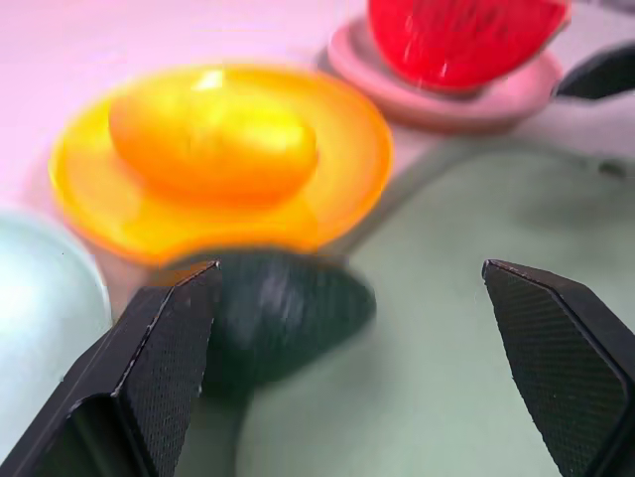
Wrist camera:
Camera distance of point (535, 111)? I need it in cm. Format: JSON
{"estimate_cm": 30.6}
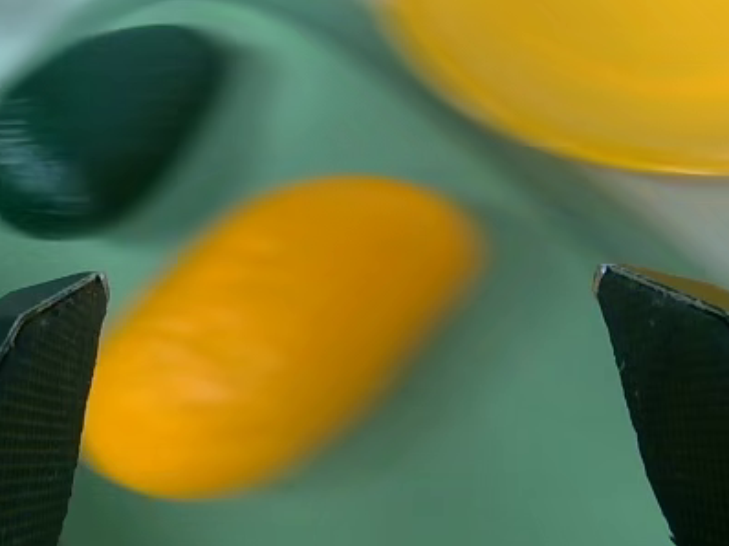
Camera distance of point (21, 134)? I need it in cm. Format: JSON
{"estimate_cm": 21.1}
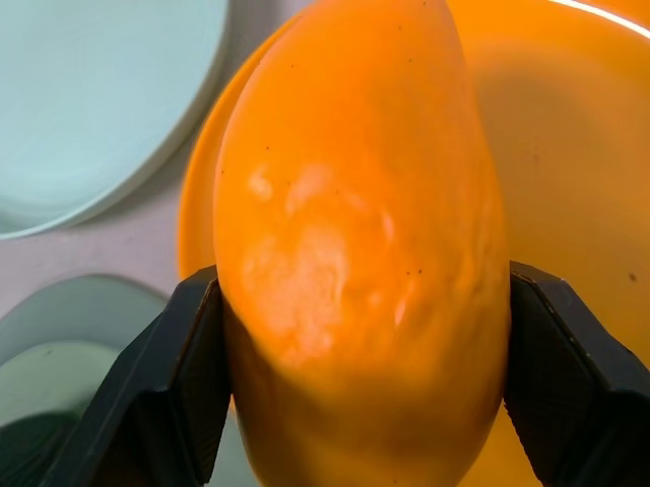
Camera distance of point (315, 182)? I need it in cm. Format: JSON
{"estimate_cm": 6.3}
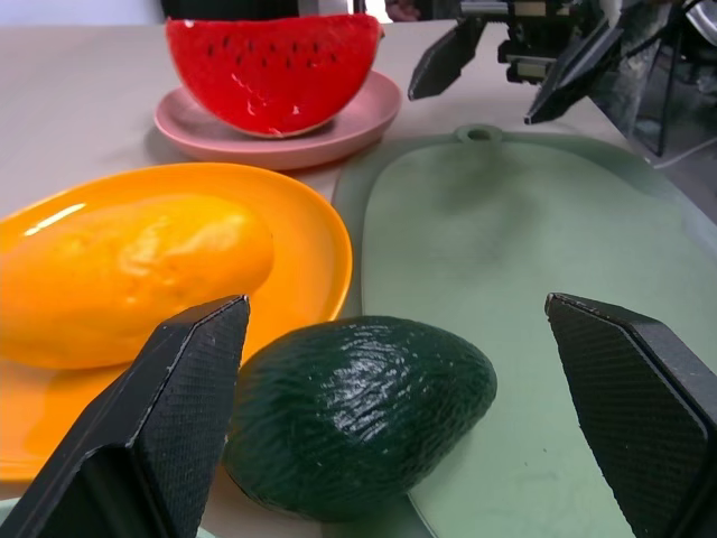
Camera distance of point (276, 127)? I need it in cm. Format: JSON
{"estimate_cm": 33.7}
